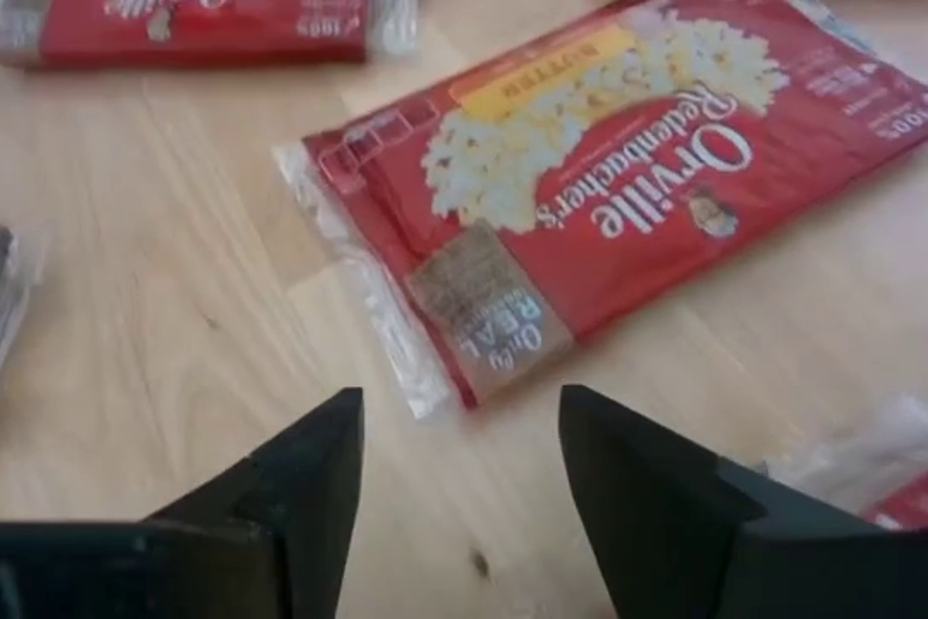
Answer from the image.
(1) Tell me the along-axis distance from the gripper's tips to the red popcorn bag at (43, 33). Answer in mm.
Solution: 138 mm
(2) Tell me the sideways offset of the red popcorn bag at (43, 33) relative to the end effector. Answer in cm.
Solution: left by 15.0 cm
